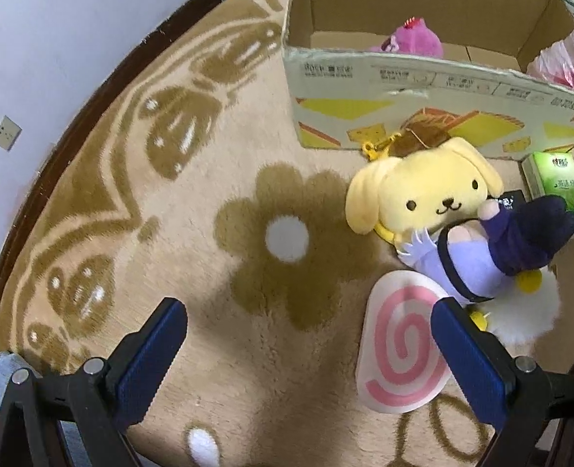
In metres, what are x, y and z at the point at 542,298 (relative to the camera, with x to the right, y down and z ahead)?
(0.153, 0.043, 0.133)

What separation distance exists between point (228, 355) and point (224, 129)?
185 millimetres

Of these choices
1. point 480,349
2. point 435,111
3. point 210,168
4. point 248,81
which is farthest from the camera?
point 248,81

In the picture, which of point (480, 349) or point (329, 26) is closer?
point (480, 349)

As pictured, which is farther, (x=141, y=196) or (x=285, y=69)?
(x=141, y=196)

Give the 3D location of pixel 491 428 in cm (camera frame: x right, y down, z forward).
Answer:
(14.7, 15.1, 15.3)

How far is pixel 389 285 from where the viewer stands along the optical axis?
0.504 feet

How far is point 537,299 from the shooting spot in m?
0.133

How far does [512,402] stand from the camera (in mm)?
52

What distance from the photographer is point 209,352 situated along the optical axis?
19.8 cm

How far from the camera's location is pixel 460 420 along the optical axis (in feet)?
0.528

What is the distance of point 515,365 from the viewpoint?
6.0 cm

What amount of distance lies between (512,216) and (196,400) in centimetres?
23.0

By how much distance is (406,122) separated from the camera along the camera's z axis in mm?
181

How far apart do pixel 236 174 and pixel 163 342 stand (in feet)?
0.554

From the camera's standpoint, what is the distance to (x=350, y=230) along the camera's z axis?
0.211 metres

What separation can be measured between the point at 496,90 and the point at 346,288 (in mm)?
158

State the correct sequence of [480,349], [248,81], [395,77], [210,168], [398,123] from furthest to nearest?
[248,81] → [210,168] → [398,123] → [395,77] → [480,349]

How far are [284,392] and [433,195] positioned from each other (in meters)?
0.160

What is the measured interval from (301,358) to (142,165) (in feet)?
0.736

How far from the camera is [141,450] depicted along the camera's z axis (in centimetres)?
18.3

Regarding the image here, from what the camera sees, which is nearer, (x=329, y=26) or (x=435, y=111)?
(x=435, y=111)

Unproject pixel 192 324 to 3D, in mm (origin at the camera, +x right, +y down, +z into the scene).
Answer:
(-69, 66, 205)
